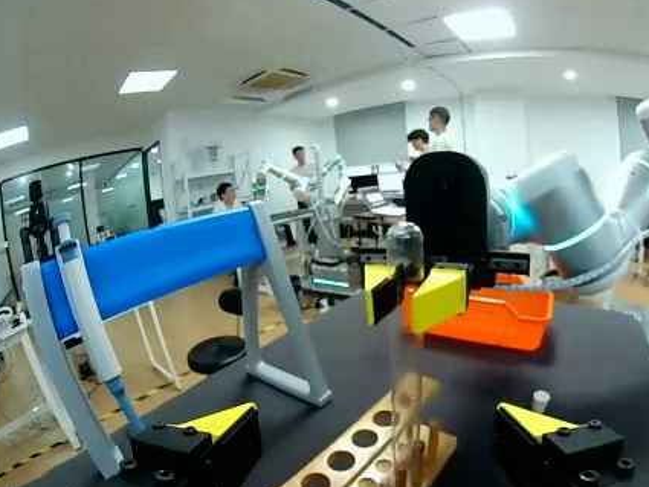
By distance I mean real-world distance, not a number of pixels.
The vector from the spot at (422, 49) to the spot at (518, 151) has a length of 7 ft.
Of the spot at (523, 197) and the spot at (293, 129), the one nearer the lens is the spot at (523, 197).
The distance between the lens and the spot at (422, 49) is 11 ft.
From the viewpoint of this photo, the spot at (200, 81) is 12 ft away.
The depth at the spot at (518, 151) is 14 ft.
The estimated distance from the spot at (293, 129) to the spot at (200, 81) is 8 ft.
